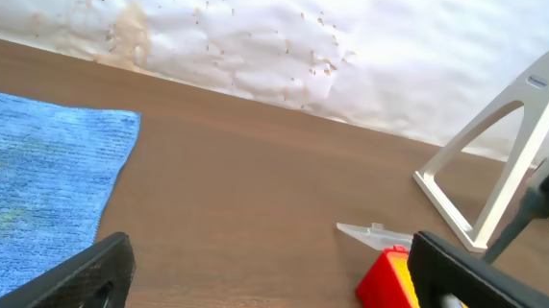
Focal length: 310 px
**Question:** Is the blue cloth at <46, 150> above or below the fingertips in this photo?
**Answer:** above

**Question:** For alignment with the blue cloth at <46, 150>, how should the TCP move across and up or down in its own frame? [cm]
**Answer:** left 24.7; down 8.7

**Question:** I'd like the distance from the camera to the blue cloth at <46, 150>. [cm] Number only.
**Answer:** 33.2

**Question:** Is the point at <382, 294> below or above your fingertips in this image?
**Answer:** below

